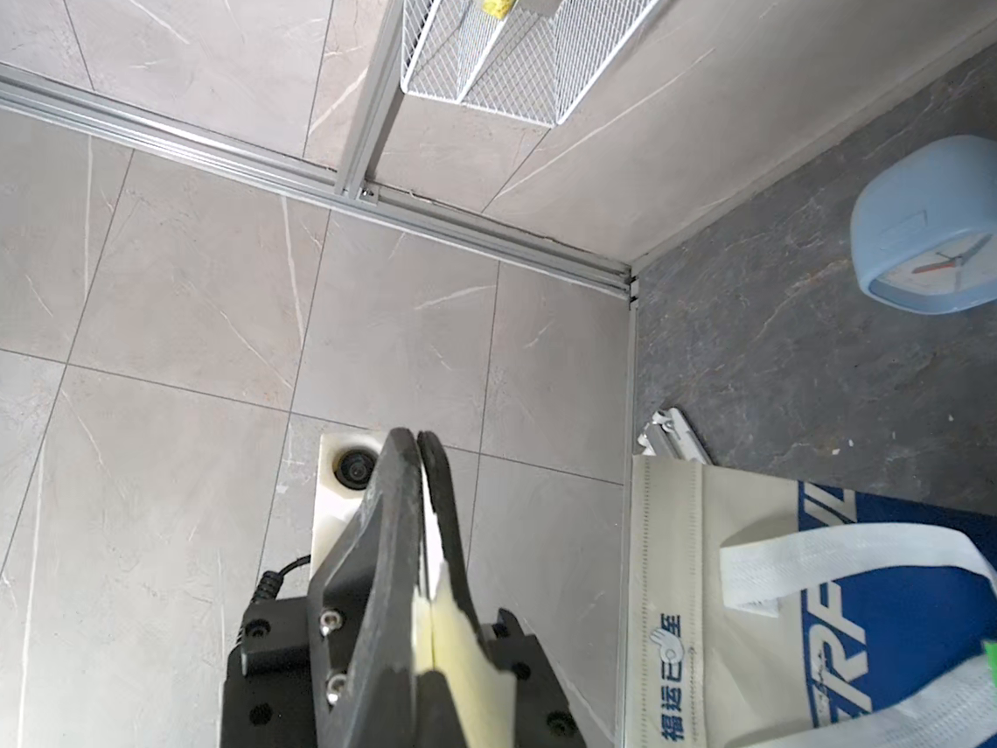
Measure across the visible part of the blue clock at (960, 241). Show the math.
Real size ~ 10.6 cm
Endpoints: (925, 146), (983, 304)
Size in pixels = sqrt((983 - 925)**2 + (304 - 146)**2) = 168 px
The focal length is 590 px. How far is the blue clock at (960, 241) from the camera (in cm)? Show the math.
Depth = focal length * real size / size in pixels = 590 * 10.6 / 168 = 37.2 cm
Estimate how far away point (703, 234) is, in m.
0.703
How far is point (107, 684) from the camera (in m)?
0.598
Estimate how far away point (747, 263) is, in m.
0.628
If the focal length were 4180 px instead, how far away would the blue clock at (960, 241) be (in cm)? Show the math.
Depth = focal length * real size / size in pixels = 4180 * 10.6 / 168 = 263.7 cm
